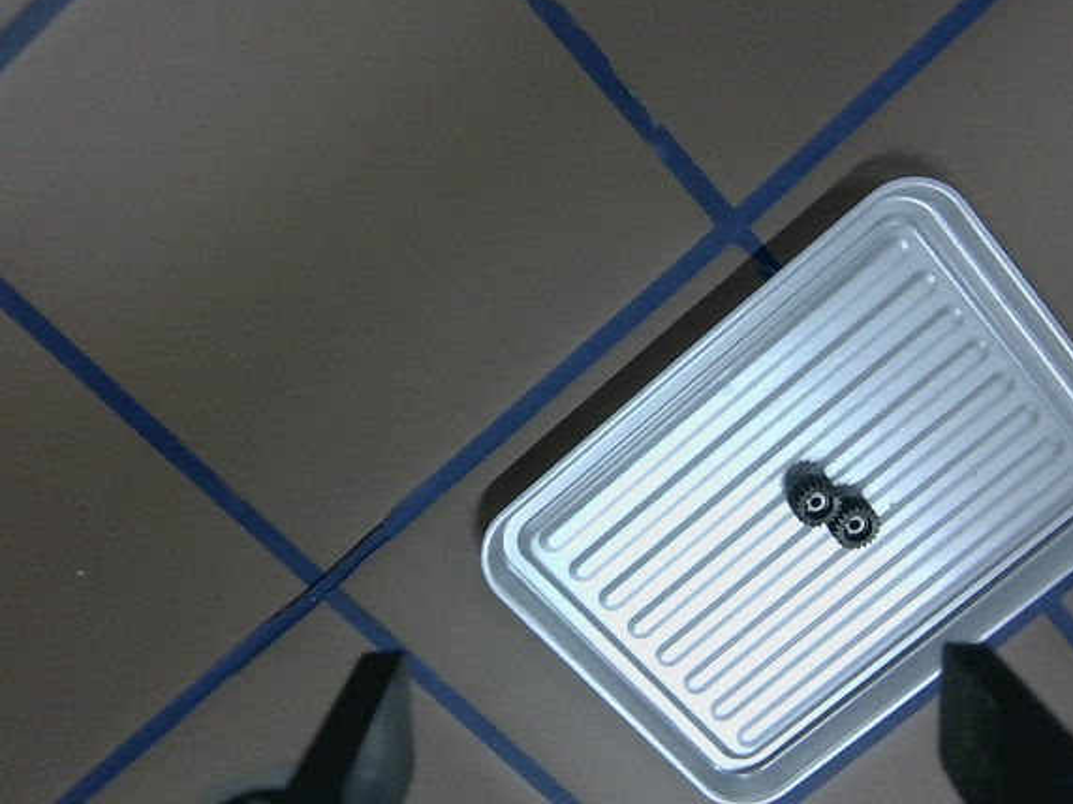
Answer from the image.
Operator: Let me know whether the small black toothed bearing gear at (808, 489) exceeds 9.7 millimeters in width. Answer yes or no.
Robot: yes
